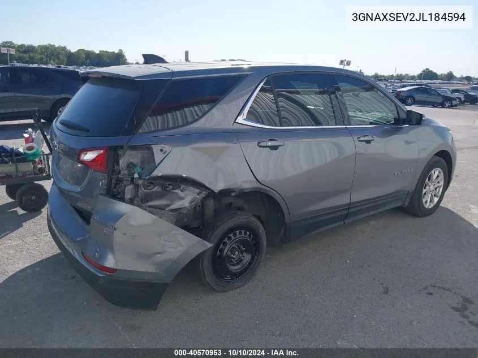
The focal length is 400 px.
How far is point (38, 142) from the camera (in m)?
5.180
